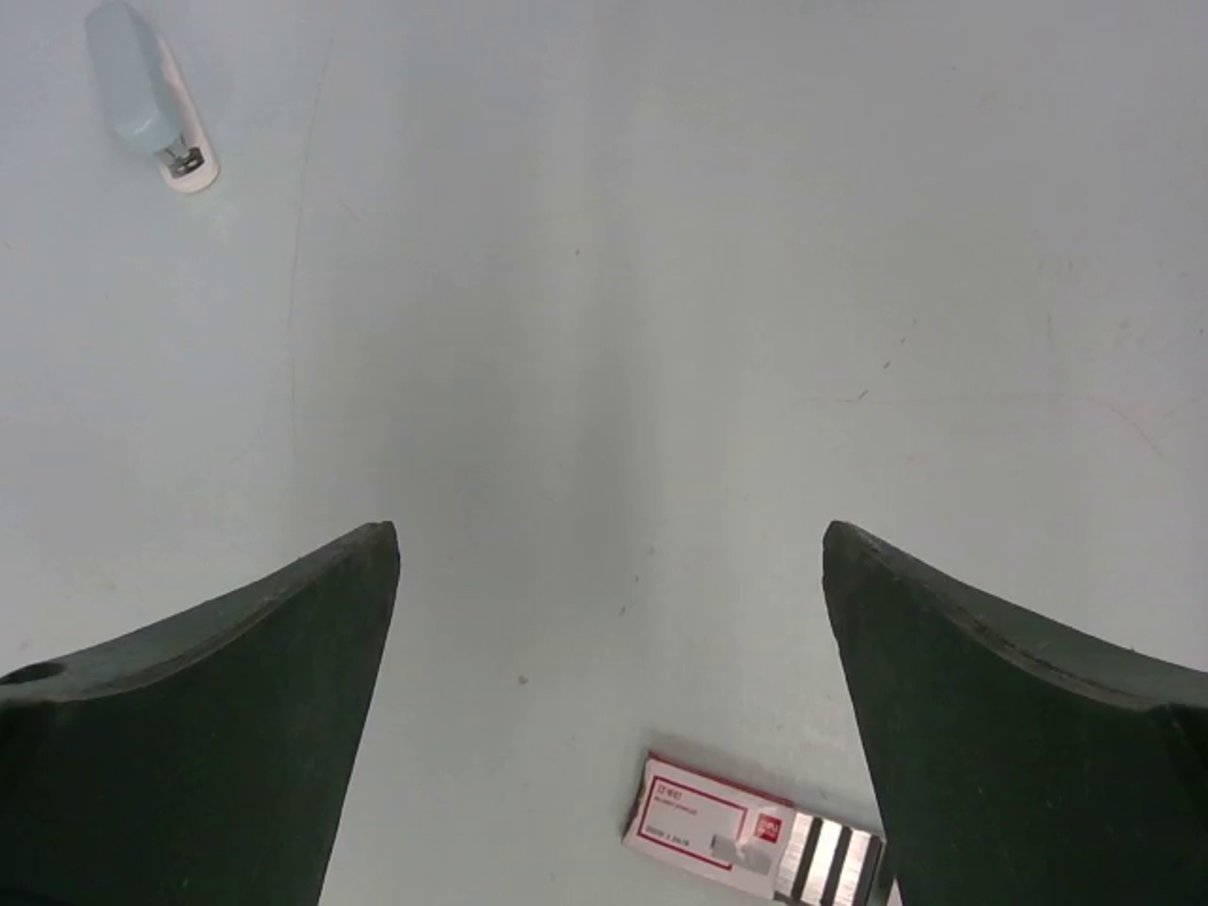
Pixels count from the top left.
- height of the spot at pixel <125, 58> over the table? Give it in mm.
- 45 millimeters.
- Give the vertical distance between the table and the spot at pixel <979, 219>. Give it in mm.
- 0 millimeters.
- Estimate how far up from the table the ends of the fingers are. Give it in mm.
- 209 millimeters.
